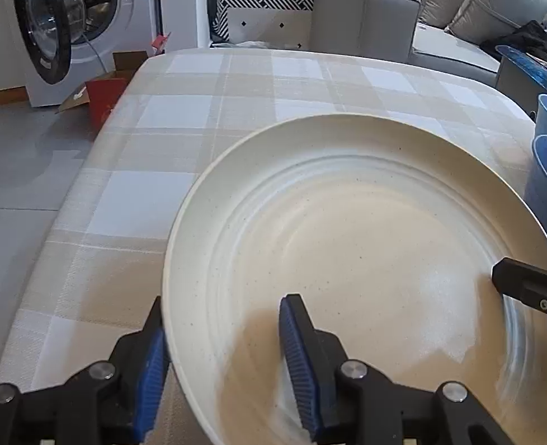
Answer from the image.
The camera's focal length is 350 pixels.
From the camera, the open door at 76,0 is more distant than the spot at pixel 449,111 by 30.2 centimetres.
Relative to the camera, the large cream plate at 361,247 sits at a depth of 16.1 centimetres.
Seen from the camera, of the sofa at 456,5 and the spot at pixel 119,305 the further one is the sofa at 456,5.
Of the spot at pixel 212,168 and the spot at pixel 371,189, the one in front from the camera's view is the spot at pixel 212,168.
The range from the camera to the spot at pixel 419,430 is 6.7 centimetres.
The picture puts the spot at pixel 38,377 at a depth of 15.2 centimetres.
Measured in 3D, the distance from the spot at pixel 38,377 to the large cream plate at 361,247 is 19.6 centimetres.
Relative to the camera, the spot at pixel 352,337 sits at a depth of 13.3 centimetres.
